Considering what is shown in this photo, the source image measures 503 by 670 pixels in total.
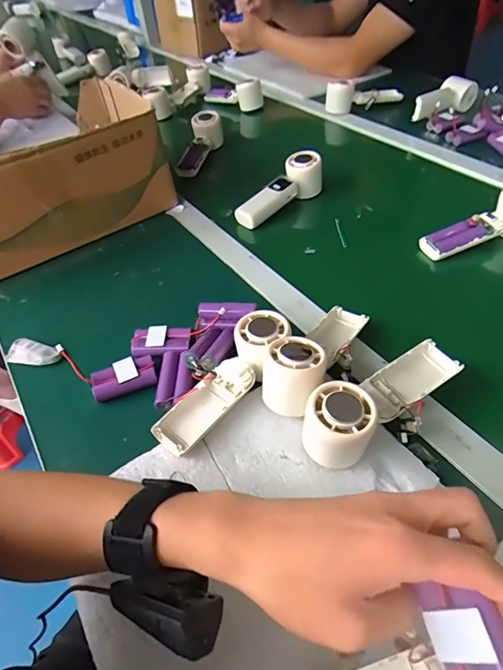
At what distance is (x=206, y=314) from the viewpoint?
1.578 feet

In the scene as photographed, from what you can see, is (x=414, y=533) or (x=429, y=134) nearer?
(x=414, y=533)

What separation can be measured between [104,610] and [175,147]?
3.172ft

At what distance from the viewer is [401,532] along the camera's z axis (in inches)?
7.54

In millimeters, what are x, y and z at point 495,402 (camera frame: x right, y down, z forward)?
(341, 95, 592)

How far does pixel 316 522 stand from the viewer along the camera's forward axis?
0.207m

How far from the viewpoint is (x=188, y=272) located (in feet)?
1.904

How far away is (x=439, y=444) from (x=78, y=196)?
1.768 ft

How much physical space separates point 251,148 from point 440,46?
0.544 m

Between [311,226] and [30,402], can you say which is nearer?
[30,402]

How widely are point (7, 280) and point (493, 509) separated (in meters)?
0.639

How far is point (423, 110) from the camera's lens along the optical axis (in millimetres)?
810

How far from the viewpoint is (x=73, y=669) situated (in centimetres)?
45.0

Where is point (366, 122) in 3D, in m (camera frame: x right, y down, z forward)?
(0.242, -0.449, 0.894)

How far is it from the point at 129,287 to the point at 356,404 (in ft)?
1.158

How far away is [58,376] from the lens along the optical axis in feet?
1.535

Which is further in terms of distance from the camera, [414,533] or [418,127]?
[418,127]

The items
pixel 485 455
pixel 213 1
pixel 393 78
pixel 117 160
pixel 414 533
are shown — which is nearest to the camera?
pixel 414 533

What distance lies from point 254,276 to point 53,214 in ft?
0.937

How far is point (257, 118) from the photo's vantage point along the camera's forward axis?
3.255 ft

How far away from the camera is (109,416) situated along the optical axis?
453 millimetres

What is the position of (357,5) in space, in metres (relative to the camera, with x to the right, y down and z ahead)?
(0.316, -0.978, 1.257)

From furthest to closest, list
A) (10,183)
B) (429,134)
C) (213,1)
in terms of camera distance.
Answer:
(213,1), (429,134), (10,183)
